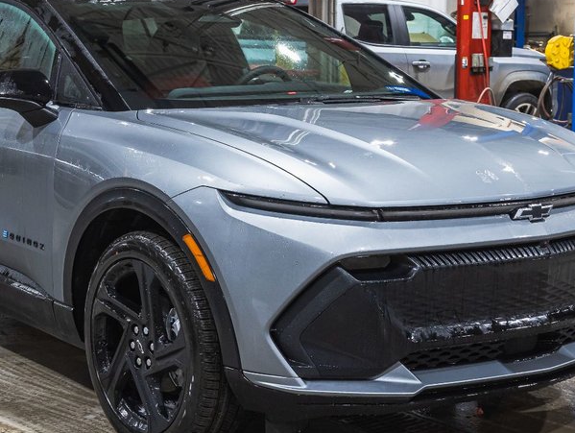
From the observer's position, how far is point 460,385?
3.02 meters

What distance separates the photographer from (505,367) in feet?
10.2

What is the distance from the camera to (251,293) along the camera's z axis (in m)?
2.96

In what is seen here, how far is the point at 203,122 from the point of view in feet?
11.2

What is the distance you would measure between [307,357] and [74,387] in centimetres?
149

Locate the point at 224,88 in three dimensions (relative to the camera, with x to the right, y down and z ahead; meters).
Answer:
(-0.22, -0.44, 3.85)

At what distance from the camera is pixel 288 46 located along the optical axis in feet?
14.2

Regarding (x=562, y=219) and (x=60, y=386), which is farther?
(x=60, y=386)

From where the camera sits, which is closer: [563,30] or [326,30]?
[326,30]

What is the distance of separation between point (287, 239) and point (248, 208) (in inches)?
6.5

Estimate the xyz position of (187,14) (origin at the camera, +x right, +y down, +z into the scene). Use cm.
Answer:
(-38, -76, 420)

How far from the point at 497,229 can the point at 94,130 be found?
1335mm

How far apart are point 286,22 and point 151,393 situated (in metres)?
1.83

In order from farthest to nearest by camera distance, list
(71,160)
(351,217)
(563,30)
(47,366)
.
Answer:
(563,30) > (47,366) > (71,160) > (351,217)

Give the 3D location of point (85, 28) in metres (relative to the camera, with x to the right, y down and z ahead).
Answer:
(-0.71, -0.66, 3.88)

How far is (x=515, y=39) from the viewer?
16758 mm

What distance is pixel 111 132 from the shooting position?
3494mm

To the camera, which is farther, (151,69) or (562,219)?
(151,69)

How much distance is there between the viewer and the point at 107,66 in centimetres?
374

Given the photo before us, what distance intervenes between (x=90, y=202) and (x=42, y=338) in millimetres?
1586

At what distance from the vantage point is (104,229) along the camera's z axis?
3.53m

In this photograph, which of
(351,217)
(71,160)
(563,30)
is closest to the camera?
(351,217)

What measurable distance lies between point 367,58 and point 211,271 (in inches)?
71.3
